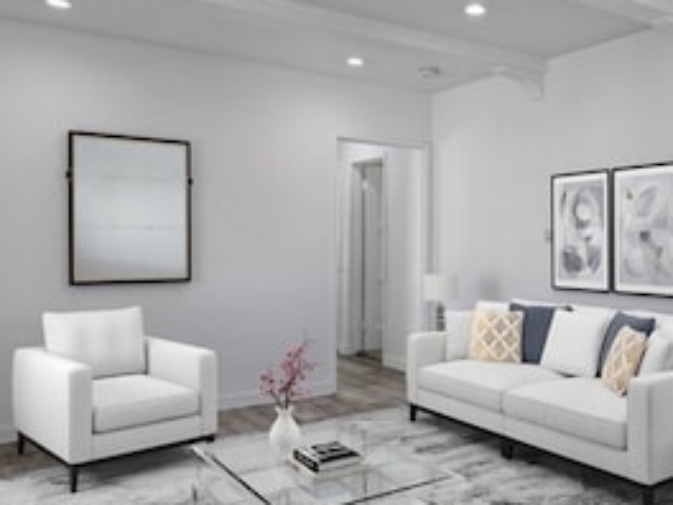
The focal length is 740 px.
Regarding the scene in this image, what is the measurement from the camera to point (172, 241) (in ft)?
19.8

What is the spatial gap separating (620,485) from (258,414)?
9.96 ft

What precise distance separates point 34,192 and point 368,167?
4.08 metres

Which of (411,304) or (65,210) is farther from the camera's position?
(411,304)

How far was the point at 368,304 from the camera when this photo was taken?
8893 millimetres

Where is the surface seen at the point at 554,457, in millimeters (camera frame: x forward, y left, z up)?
(4243, -1302, -1232)

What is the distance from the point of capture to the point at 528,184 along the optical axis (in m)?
5.93

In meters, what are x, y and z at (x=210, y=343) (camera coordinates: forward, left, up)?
(6.21, 0.91, -0.71)

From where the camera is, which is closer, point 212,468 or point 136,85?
point 212,468

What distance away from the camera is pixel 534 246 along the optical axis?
588cm

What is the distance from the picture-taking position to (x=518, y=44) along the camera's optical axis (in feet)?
17.8

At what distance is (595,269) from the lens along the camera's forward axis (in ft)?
17.2

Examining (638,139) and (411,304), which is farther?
(411,304)

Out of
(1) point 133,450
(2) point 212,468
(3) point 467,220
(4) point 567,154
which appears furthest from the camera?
(3) point 467,220

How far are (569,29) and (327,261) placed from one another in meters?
2.90

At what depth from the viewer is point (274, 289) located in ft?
21.2

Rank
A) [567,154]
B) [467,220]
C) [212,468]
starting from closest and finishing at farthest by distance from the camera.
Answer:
[212,468], [567,154], [467,220]

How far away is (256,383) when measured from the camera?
637cm

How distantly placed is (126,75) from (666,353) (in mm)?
4312

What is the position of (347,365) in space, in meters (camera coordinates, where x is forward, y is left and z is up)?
(8.15, -0.18, -1.22)

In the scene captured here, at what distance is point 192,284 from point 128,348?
1081 mm

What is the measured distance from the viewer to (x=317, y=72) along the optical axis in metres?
6.56

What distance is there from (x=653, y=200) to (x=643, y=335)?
3.71ft
